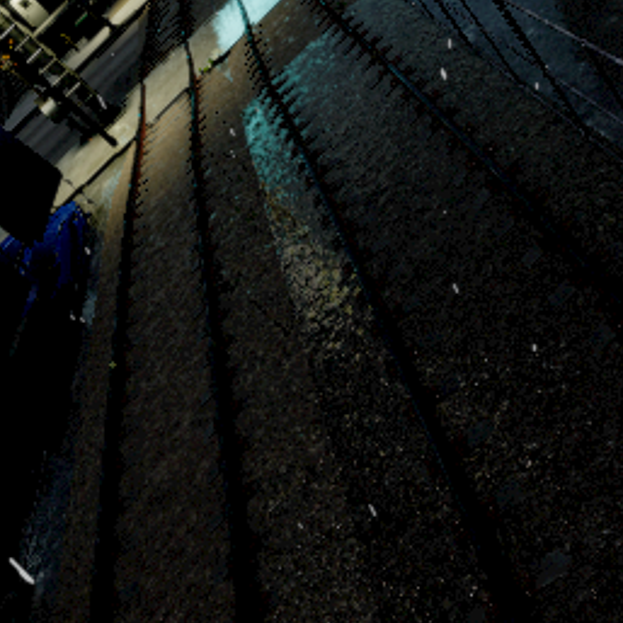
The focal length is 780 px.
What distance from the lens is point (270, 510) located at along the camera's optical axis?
834cm

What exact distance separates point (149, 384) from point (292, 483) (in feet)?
15.0

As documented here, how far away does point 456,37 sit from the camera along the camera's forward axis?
1258 centimetres

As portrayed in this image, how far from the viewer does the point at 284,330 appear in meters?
10.3

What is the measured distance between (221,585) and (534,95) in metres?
6.99

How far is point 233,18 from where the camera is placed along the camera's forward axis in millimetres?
24672

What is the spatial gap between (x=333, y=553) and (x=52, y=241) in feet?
54.9

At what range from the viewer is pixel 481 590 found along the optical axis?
19.4ft

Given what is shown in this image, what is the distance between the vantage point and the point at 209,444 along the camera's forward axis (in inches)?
394

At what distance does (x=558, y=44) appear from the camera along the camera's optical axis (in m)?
10.4

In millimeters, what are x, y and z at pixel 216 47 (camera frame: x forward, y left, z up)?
(23708, 2695, 7926)

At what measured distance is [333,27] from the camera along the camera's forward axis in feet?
56.4

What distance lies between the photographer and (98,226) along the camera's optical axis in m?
20.6

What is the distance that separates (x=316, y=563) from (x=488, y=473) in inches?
78.2

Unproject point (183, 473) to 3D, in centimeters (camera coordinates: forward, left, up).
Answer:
(1005, 154, -203)

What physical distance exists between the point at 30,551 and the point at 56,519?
561 mm

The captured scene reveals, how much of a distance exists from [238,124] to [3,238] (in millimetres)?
12486

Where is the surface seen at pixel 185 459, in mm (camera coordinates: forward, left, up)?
(10222, 1538, -1884)
